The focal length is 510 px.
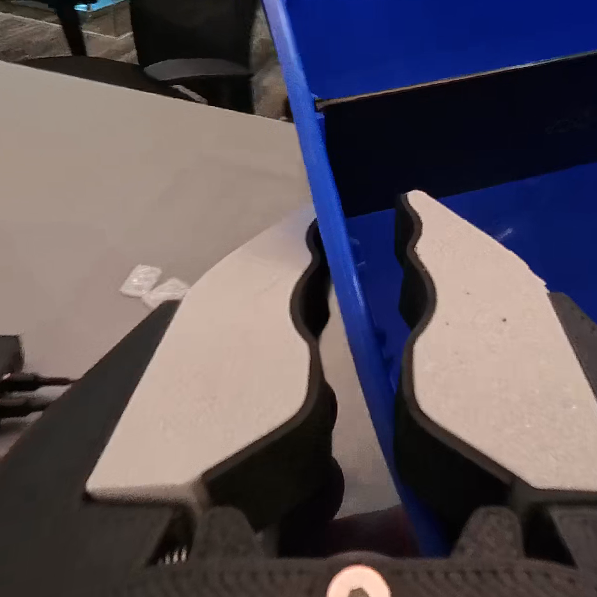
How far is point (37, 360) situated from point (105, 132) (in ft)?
1.235

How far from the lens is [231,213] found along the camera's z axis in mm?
559

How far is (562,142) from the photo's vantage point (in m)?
0.185

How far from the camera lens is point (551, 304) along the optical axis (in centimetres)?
8.7

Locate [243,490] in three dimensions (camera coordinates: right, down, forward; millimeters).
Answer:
(-6, 24, 70)

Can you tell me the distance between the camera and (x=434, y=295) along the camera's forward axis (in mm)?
91

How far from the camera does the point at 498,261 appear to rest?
0.317 feet

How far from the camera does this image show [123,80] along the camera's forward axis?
1319 mm

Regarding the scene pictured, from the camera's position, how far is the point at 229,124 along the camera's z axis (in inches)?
28.82

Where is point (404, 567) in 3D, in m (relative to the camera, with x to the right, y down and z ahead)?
(0.011, 0.027, 0.054)

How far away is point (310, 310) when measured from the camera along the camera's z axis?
0.329 feet

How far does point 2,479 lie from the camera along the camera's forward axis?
7.1cm

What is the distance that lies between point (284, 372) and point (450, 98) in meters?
0.110

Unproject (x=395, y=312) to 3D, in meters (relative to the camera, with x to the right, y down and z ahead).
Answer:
(0.036, 0.004, 0.188)
